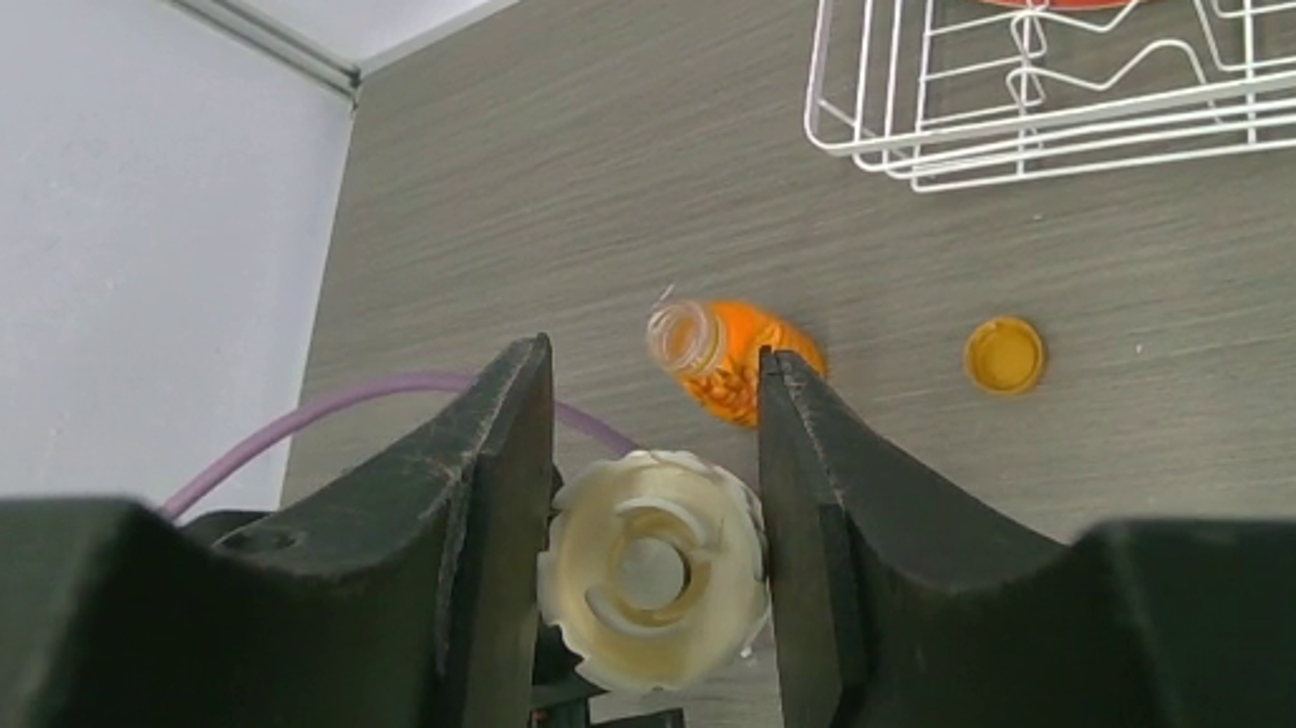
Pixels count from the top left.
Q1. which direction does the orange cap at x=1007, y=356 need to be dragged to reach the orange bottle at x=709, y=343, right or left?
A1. left

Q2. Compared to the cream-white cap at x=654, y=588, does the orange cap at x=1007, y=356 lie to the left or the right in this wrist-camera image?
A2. right

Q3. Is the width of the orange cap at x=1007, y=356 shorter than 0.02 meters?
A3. No

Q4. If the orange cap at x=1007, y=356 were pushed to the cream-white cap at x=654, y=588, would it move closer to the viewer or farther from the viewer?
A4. closer

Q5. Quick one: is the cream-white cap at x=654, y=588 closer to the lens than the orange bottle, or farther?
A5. closer

